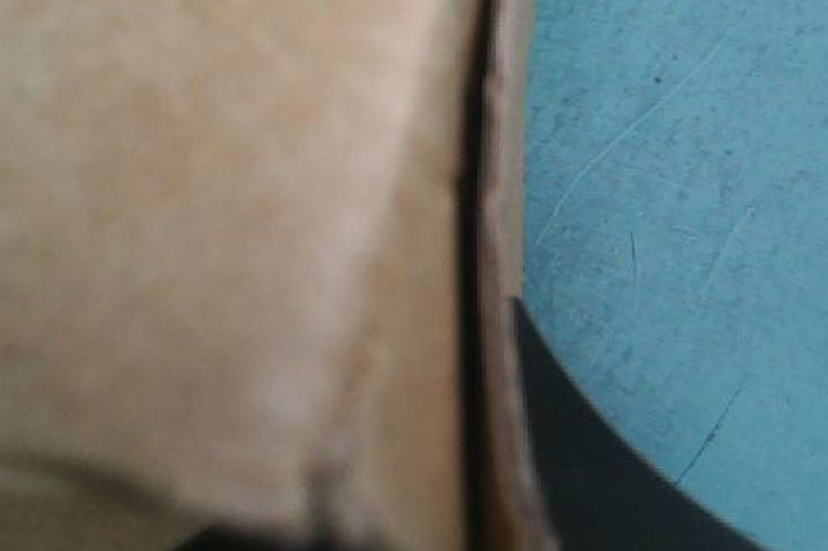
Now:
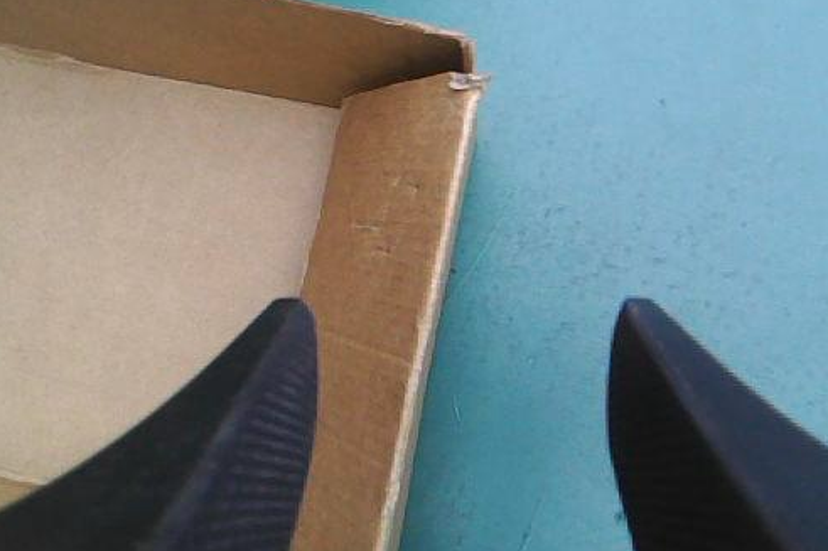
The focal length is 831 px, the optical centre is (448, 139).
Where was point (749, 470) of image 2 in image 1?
on the gripper
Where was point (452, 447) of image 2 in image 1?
[622, 295]
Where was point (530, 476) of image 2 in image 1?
[725, 355]
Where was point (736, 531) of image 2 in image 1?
on the gripper
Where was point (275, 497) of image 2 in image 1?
on the gripper
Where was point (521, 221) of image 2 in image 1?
[762, 35]
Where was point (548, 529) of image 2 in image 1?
[741, 432]
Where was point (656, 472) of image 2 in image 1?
on the gripper
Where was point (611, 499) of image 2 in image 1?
out of view
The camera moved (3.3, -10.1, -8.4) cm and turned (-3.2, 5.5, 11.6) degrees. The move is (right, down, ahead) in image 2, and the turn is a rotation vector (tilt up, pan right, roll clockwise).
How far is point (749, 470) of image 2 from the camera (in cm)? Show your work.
Same point in image 1: it moves with the camera, so can't triangulate
Estimated depth ≈ 7.6 cm
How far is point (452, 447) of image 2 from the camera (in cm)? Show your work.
Same point in image 1: (622, 295)
Lens distortion: small
Corrected for the turn = (622, 295) rotated by (3.2, -5.5, -11.6) degrees = (562, 216)
Shift in y = 216 - 447 = -231 px
Pixels from centre = 216 - 139 = 77 px
Depth = (focal length · move down - pixels from centre · move ahead) / shift = (831 · (-10.1) - 77 · (-8.4)) / (-231) = (-8393.1 - (-646.8)) / (-231) = -7746.3 / (-231) = 33.5 cm
